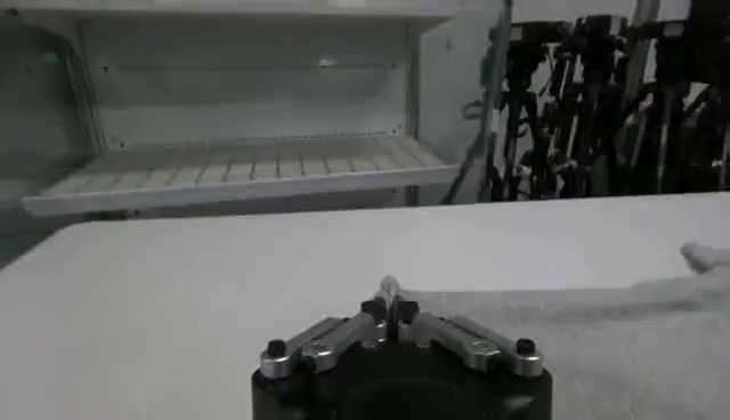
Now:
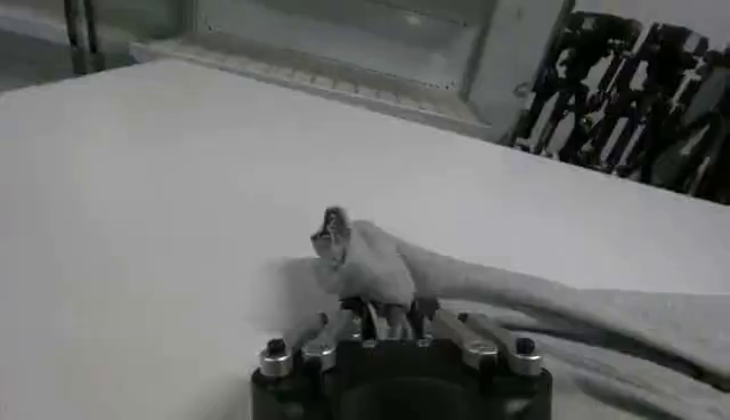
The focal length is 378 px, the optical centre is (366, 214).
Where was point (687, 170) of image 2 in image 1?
[648, 143]
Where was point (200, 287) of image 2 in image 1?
out of view
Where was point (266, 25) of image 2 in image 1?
[185, 122]
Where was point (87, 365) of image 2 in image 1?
out of view
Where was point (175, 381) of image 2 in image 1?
out of view
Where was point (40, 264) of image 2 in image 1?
out of view
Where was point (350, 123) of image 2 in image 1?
[328, 256]
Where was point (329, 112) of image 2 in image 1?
[295, 245]
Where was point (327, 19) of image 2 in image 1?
[250, 98]
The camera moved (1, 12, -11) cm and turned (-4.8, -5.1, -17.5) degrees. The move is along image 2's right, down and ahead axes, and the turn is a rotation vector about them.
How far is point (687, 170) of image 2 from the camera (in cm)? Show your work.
In image 1: (648, 143)
Lens distortion: small
With the camera's turn undone = (648, 143) rotated by (4.8, 5.1, 17.5) degrees = (722, 205)
Disparity in x = 722 − 687 = 35 px
Pixels from centre = 722 − 366 = 356 px
Depth = (focal length × move right − pixels from centre × move ahead) ÷ disparity = (378 × 1 − 356 × (-11)) ÷ 35 = (378 − (-3916)) ÷ 35 = 4294 ÷ 35 = 122.7 cm
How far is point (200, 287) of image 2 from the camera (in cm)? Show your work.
In image 1: out of view, so can't triangulate
Estimated depth ≈ 20.4 cm
